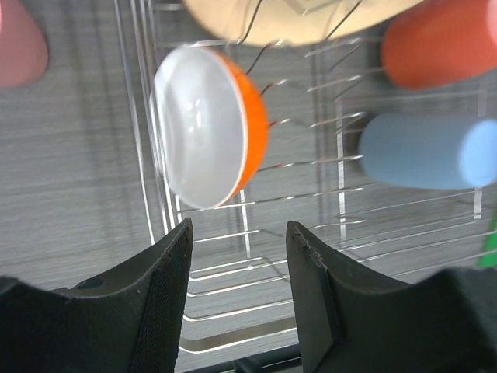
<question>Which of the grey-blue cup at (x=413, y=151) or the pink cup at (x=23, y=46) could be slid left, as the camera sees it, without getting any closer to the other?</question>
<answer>the pink cup</answer>
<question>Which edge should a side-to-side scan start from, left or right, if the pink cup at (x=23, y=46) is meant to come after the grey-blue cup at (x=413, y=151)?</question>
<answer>right</answer>
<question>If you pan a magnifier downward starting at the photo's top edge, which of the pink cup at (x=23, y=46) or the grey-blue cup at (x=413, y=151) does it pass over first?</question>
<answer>the pink cup</answer>
